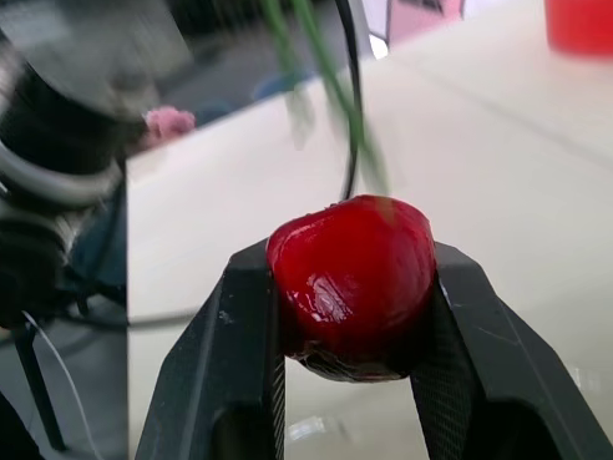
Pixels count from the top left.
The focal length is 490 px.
1. depth from camera for point <350, 203>
I need it in cm.
7.7 centimeters.
2. Which one's further back, point <28, 176> or point <459, 377>?
It's point <28, 176>.
3. How far away from the viewer does point <465, 324> sit, in cm?
Approximately 6.4 centimeters.
4. Of point <50, 129> and point <35, 254>, which lies nearer to the camera?
Point <50, 129>, by the look of it.
5. Point <36, 234> is how far from the camera, in cm?
22.8 centimeters.
6. What's the length of the vector from point <50, 129> to point <36, 234>, in cm?
It comes to 5.8 centimeters.
